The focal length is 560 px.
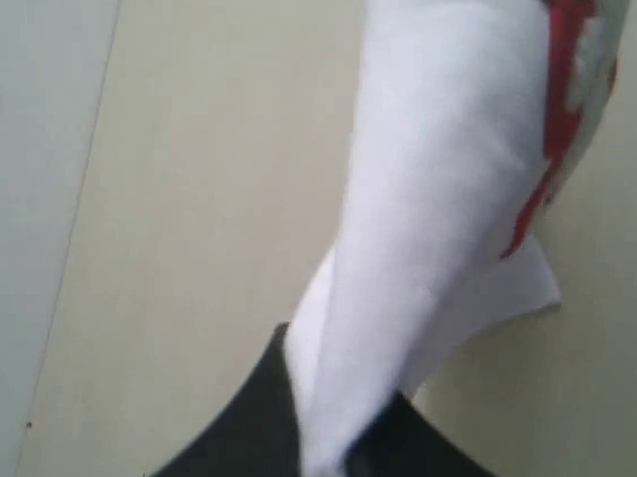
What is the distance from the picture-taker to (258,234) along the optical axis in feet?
1.777

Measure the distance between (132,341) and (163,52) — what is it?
326 millimetres

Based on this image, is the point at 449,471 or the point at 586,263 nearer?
the point at 449,471

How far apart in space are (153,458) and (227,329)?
0.552ft

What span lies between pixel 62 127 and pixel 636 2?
1.883 ft

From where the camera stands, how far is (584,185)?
1.286 feet

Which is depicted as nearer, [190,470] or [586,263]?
[190,470]

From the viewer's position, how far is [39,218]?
2.112 feet

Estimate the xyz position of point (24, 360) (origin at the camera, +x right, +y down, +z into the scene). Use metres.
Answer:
(-0.353, 0.146, 0.679)

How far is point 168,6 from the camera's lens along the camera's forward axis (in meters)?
0.623

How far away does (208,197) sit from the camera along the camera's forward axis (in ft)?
1.897

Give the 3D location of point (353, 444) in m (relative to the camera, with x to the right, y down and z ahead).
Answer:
(0.005, 0.027, 0.074)

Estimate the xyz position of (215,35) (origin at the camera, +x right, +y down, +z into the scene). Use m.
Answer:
(-0.109, -0.215, 0.582)

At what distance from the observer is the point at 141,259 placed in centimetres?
62.5

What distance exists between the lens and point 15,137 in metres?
0.593

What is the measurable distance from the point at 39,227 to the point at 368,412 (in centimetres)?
65.5

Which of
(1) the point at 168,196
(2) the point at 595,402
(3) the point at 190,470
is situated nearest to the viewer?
(3) the point at 190,470

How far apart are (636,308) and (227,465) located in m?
0.378

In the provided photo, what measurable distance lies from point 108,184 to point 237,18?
252 millimetres

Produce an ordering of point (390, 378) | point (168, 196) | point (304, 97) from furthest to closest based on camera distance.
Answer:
point (168, 196) → point (304, 97) → point (390, 378)

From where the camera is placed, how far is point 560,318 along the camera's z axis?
39.7 centimetres

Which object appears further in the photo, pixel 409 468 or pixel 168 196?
pixel 168 196

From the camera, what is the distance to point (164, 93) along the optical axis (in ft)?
2.033
